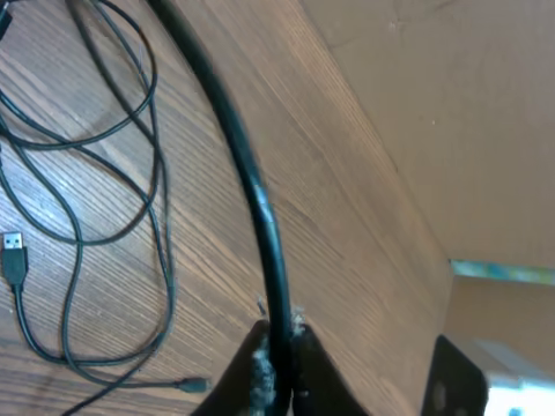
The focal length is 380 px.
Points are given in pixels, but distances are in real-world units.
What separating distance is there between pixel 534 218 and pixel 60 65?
830 mm

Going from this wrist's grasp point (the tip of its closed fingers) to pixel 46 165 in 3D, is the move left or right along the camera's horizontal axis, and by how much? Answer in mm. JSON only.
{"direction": "left", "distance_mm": 196}

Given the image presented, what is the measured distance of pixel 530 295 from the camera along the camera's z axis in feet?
2.961

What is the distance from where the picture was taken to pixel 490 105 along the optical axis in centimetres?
58.1

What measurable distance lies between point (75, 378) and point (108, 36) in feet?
1.035

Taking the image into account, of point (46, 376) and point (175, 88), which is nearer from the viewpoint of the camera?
point (46, 376)

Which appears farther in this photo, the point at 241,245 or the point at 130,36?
the point at 241,245

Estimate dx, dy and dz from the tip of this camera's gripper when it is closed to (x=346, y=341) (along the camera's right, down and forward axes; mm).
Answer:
(117, 196, 547)

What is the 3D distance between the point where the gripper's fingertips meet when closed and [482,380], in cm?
6.7

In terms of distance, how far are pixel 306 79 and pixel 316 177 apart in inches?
5.95

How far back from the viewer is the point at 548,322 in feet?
2.765

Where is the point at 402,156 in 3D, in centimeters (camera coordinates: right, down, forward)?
(25.4, -10.4, 75.1)

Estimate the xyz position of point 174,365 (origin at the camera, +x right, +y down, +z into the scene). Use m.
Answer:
(-0.111, 0.169, 0.405)

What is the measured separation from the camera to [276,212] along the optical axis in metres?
0.521

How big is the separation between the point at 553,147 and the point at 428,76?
23.6 centimetres

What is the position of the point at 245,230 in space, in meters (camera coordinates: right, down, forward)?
(-0.040, 0.029, 0.480)

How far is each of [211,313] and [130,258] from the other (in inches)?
4.77

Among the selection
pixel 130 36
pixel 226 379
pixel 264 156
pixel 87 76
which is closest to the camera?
pixel 226 379

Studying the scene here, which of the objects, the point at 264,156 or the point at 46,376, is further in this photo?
the point at 264,156

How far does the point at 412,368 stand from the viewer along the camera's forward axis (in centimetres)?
82.8

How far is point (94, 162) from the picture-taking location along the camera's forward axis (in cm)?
34.8

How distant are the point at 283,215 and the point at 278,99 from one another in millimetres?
162

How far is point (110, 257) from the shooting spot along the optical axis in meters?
0.358

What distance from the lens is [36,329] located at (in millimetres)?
314

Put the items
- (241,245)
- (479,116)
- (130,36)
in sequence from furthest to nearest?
(479,116), (241,245), (130,36)

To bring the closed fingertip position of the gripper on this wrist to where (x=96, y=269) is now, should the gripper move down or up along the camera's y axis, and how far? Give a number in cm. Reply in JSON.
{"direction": "down", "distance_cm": 2.3}

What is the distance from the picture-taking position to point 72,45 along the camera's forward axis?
0.336 m
